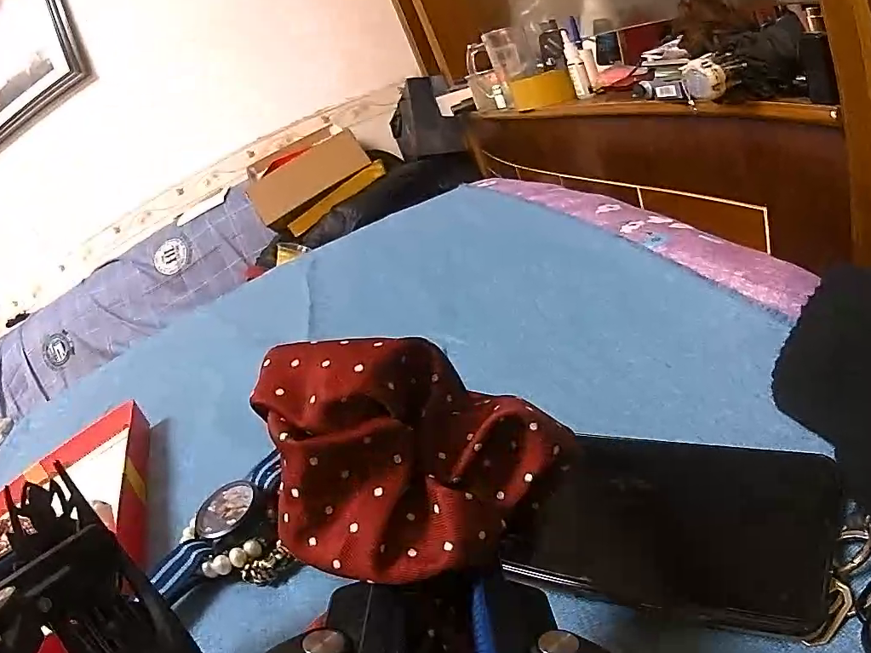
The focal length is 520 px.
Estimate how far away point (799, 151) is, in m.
0.342
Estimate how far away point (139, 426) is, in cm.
39.1
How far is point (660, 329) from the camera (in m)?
0.280
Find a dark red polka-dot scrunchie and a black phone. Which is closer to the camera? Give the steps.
Dark red polka-dot scrunchie: pixel (404, 479), depth ≈ 9.8 cm
Black phone: pixel (702, 533), depth ≈ 15.9 cm
Compare the depths: 9.8 < 15.9
Answer: dark red polka-dot scrunchie
